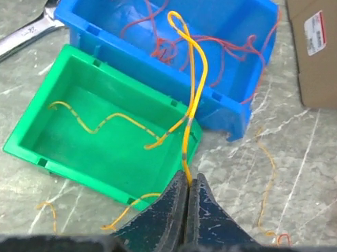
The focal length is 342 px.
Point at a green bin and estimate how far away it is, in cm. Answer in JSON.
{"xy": [89, 146], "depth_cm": 40.0}
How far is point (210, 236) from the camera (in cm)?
8.1
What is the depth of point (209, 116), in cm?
39.4
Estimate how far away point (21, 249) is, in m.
0.03
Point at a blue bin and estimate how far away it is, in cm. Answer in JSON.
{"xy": [111, 45], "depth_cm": 32.0}
